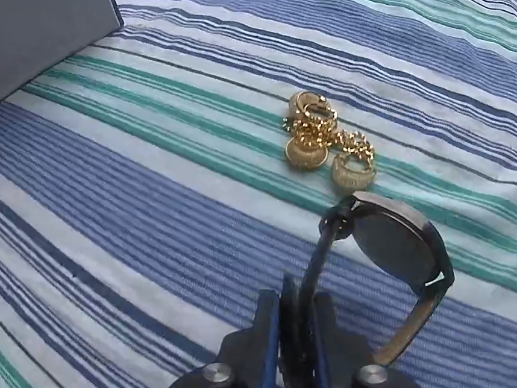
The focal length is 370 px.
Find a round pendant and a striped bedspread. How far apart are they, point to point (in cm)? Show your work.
Round pendant: at (306, 159), depth ≈ 19.4 cm
Striped bedspread: at (109, 222), depth ≈ 18.5 cm
Offset in the image plane ≈ 11.3 cm
Depth offset = 19.4 - 18.5 = 0.9 cm
Total distance = √(offset in the image plane² + depth offset²) = √(11.3² + 0.9²) = 11.3 cm
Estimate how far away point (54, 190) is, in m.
0.196
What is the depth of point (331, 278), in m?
0.171
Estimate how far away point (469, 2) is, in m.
0.283
